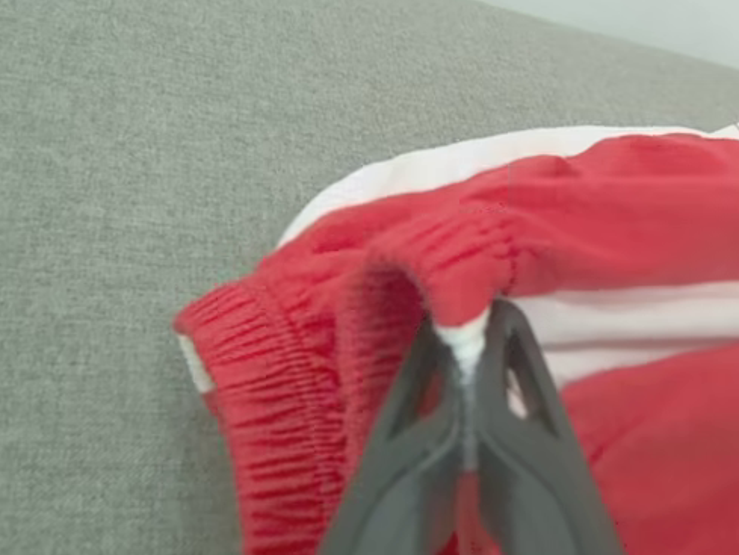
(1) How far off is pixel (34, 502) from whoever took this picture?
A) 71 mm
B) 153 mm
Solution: B
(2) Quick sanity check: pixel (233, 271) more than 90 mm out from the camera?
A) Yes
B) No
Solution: A
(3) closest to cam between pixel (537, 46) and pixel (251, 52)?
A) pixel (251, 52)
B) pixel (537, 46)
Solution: A
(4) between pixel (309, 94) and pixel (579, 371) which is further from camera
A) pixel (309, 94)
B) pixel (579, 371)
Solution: A
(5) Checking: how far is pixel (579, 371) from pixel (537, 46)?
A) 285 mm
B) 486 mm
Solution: A
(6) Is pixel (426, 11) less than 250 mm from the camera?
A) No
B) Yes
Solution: A
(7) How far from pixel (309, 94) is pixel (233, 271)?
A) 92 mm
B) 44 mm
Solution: A
